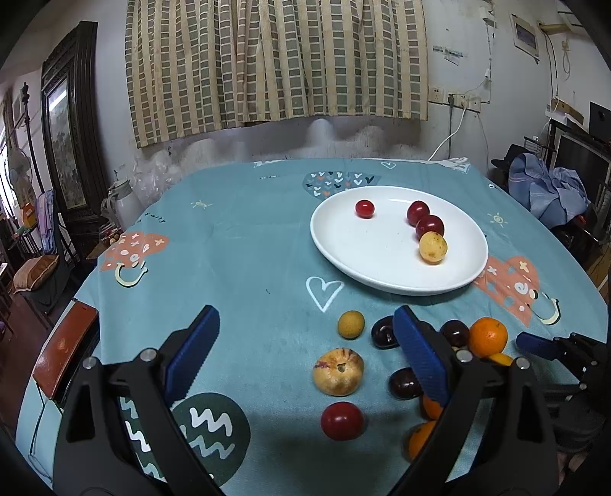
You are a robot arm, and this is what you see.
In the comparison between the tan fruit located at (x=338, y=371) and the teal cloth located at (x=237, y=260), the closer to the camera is the tan fruit.
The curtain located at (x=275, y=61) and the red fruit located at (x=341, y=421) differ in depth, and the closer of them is the red fruit.
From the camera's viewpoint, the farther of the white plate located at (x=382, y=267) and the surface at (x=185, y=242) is the surface at (x=185, y=242).
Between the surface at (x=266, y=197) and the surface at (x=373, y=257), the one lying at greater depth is the surface at (x=266, y=197).
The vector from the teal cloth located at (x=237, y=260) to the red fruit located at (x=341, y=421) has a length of 23.7 centimeters.
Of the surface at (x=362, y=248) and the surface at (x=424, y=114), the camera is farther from the surface at (x=424, y=114).
